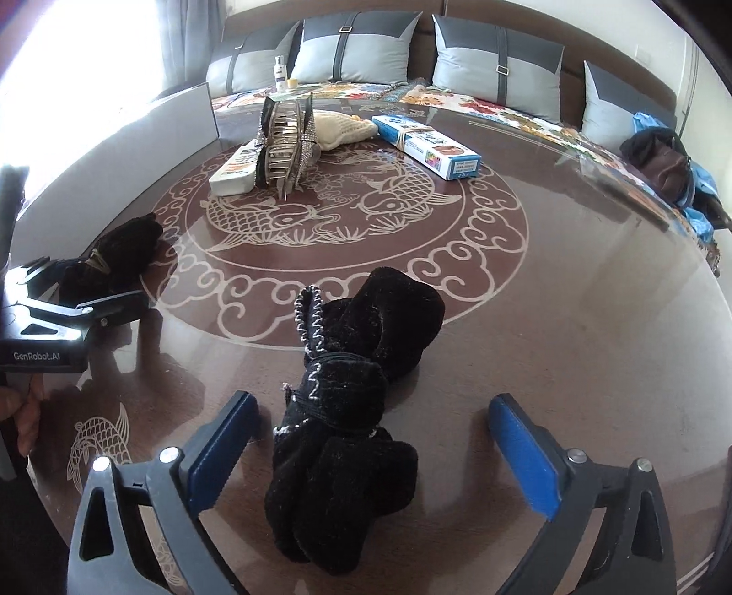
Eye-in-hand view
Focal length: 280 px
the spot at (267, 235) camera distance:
7 in.
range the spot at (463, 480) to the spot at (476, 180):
10 in.
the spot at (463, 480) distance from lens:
4 in.
